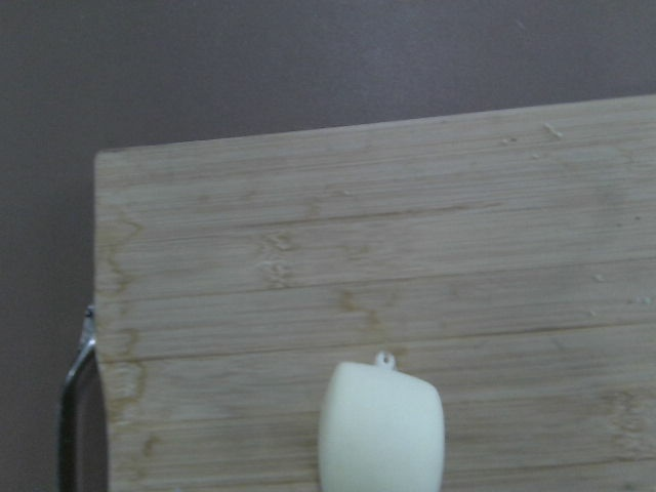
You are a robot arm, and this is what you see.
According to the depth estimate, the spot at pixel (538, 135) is 0.19 m from the camera.
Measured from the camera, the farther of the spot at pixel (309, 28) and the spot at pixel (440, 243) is the spot at pixel (309, 28).
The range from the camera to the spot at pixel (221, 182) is 0.20 m.
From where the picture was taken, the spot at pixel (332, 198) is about 0.19 m away.
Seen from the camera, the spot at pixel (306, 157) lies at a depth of 0.19 m.
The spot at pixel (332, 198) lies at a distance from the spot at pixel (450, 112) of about 0.06 m.
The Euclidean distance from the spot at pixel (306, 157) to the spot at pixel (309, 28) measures 0.07 m.
